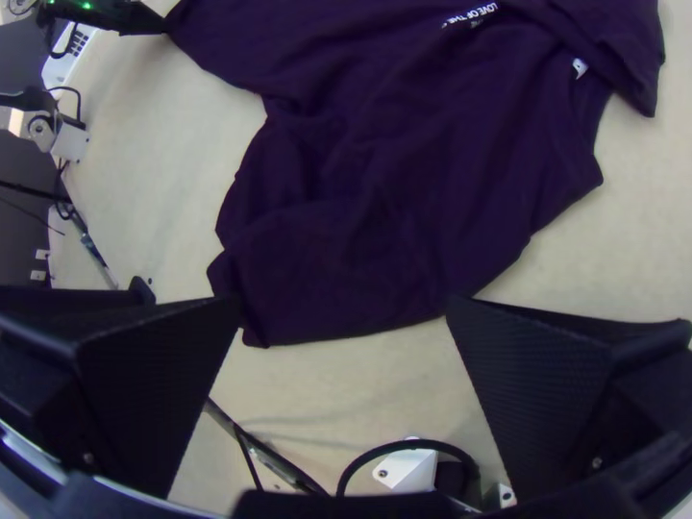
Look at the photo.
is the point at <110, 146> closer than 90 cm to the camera yes
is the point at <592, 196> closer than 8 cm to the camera no
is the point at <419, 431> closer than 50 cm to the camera yes
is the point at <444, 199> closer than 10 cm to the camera no
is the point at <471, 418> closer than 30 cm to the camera yes
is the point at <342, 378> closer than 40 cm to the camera yes
